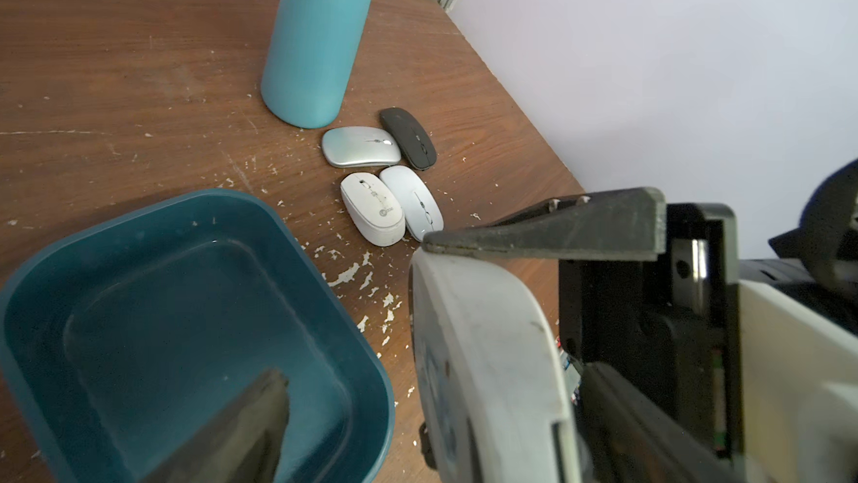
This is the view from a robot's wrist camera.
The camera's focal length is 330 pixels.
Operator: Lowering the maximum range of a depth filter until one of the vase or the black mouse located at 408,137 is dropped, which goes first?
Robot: the black mouse
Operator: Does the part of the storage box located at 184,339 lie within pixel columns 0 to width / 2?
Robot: yes
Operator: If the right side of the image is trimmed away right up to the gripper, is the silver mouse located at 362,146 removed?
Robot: no
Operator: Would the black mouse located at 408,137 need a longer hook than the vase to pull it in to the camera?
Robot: yes
